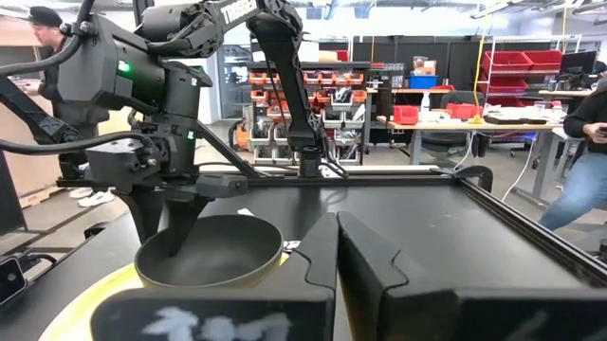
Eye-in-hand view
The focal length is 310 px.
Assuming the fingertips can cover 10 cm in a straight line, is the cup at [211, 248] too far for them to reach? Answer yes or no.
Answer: Yes.
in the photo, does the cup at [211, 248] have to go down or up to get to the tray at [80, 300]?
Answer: Down.
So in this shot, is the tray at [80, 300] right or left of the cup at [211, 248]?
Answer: Left.
